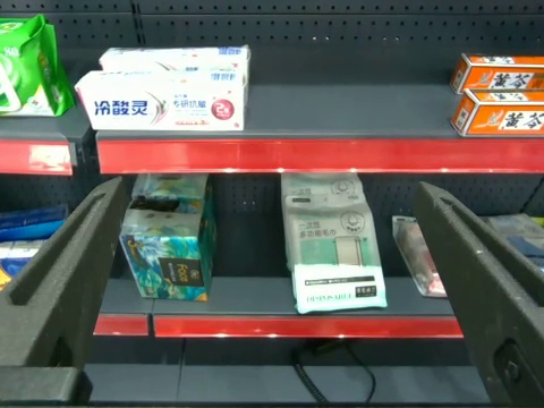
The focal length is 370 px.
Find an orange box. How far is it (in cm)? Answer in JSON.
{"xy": [533, 112], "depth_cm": 41.7}
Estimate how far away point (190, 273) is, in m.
0.673
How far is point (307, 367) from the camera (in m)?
1.005
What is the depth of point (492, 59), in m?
0.497
